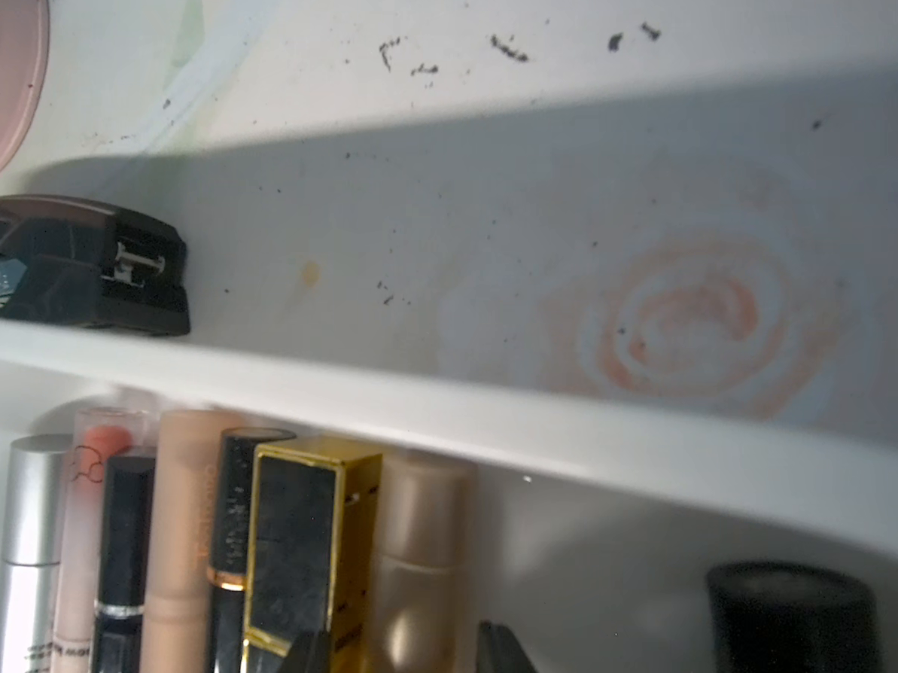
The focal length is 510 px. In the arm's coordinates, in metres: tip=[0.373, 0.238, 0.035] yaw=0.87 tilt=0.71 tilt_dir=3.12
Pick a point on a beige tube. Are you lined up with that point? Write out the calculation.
Beige tube: at (424, 516)
Where the gripper would land if it went straight down: (390, 646)
Error right in the image ≈ 0.008 m
Error up in the image ≈ 0.023 m
Image right, in the arm's axes = (cos(yaw), sin(yaw)) = (cos(0.87), sin(0.87)) = (0.645, 0.764)
Image up, in the arm's axes = (-sin(yaw), cos(yaw)) = (-0.764, 0.645)
Move = error right * image right + error up * image up = 0.008 * (0.645, 0.764) + 0.023 * (-0.764, 0.645) = (-0.012, 0.021) m
Target = tip + move = (0.373, 0.238) + (-0.012, 0.021) = (0.361, 0.259) m
Distance to move = sqrt((-0.012)^2 + 0.021^2) = 0.024 m
Lined up (within 0.02 m)? 0.024 >= 0.02, so no
